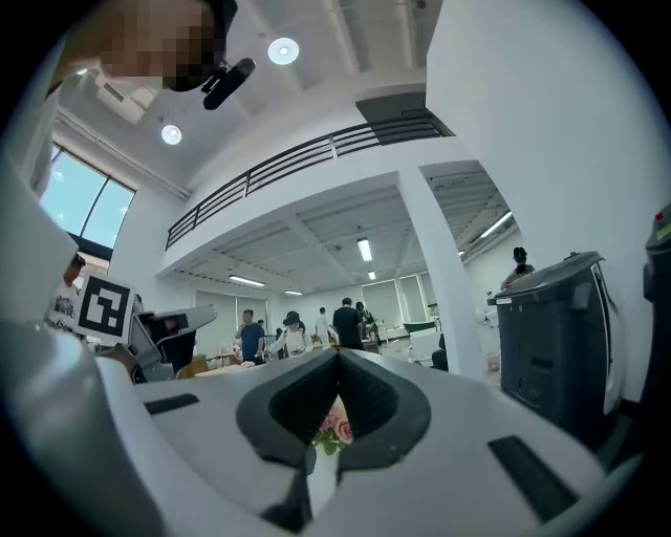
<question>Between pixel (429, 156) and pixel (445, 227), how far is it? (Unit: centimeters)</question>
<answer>88.3 cm</answer>
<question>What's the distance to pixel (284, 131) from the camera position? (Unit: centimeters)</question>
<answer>253.7 cm</answer>
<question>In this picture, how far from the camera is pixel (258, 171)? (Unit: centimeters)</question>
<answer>232.5 cm</answer>
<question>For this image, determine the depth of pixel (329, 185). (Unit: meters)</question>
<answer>1.559 m</answer>
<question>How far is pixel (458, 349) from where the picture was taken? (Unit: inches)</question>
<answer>36.4 in</answer>
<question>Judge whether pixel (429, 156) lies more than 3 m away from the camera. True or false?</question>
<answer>false</answer>
